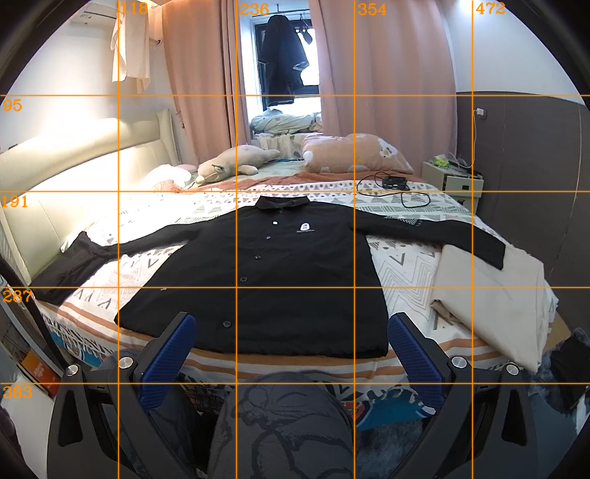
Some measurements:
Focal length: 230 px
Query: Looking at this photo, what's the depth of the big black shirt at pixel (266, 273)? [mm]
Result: 448 mm
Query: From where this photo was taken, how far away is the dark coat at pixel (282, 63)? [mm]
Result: 1708 mm
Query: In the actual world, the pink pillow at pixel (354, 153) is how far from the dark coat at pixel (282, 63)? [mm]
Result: 1402 mm
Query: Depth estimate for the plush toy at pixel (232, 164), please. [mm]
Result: 1427 mm
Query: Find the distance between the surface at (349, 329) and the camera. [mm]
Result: 309 mm
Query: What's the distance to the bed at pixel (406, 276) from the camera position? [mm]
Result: 409 mm
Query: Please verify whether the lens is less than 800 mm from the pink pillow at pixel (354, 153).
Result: No
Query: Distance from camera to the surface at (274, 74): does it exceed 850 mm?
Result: Yes
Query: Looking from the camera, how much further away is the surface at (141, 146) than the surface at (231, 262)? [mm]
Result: 870 mm
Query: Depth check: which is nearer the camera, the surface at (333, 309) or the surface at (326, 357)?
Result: The surface at (326, 357)
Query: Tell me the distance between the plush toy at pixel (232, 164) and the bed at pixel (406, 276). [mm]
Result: 1332 mm
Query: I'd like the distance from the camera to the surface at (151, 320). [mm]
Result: 331 mm
